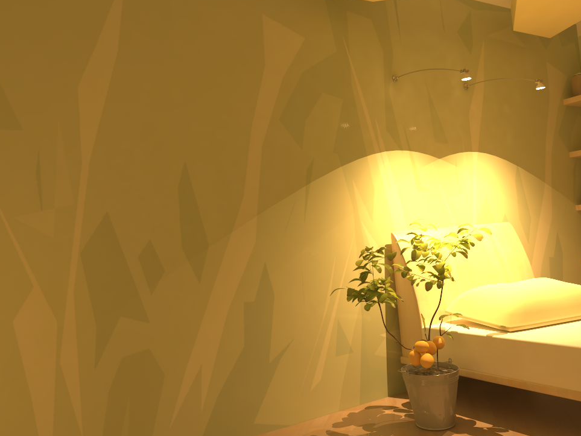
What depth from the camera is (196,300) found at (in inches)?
94.7

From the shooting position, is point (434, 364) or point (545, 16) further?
point (545, 16)

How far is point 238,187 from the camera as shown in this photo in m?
2.56

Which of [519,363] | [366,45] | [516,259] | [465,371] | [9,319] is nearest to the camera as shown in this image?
[9,319]

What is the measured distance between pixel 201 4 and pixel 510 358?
7.07ft

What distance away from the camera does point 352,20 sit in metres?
3.02

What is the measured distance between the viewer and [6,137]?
2.06 meters

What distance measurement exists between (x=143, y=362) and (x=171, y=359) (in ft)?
0.40

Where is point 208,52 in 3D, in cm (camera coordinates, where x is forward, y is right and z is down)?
(254, -39, -79)

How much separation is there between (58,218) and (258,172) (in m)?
0.94

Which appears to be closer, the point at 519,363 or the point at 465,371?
the point at 519,363

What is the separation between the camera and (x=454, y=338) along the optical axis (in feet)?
8.62

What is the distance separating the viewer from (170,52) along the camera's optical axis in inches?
96.0

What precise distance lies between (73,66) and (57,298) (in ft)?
3.14

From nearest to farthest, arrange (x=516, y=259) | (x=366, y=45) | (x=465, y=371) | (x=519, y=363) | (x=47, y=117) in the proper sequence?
(x=47, y=117), (x=519, y=363), (x=465, y=371), (x=366, y=45), (x=516, y=259)

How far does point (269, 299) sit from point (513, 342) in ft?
3.65

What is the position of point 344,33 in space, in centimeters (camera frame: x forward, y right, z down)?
(299, 30, -103)

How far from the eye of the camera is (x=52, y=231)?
2116 millimetres

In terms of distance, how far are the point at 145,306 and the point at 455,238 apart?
184cm

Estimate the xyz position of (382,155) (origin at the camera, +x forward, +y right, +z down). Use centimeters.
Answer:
(306, 52, -35)

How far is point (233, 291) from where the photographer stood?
2.50 metres

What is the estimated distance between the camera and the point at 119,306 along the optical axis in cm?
223

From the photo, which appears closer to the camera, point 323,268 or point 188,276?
point 188,276
